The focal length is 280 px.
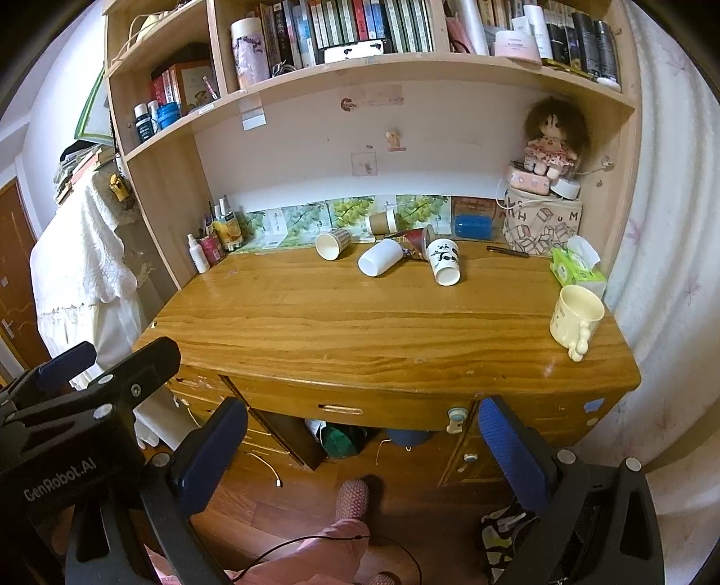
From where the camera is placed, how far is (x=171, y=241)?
0.648 m

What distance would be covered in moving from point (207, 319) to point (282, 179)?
46.1cm

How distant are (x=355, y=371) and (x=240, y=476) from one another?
3.075ft

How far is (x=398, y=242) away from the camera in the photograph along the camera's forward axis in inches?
23.82

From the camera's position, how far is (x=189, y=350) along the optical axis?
0.507m

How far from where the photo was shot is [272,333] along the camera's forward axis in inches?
20.20

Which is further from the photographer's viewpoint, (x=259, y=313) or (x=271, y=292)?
(x=271, y=292)

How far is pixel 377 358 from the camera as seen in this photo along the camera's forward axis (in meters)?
0.438

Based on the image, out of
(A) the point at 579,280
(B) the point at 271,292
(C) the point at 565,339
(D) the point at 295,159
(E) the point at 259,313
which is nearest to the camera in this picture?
(C) the point at 565,339

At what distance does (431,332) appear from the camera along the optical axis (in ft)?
1.521

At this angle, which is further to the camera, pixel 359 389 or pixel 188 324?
pixel 188 324

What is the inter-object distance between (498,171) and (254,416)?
89.7 cm

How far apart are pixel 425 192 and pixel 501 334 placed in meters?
0.457

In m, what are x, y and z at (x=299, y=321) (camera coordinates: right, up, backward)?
(-0.127, -0.008, -0.527)

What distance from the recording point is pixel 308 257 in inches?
28.06

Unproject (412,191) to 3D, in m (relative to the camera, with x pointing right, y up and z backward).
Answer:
(0.131, 0.347, -0.699)

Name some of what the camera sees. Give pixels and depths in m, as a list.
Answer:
- brown-sleeved cup [381, 222]: 0.715 m
- dark red cup [416, 239]: 0.582 m
- panda-print cup [444, 263]: 0.523 m
- cream mug [575, 317]: 0.342 m
- patterned sleeve [332, 243]: 0.661 m
- plain white cup [380, 257]: 0.580 m

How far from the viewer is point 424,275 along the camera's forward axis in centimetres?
58.7
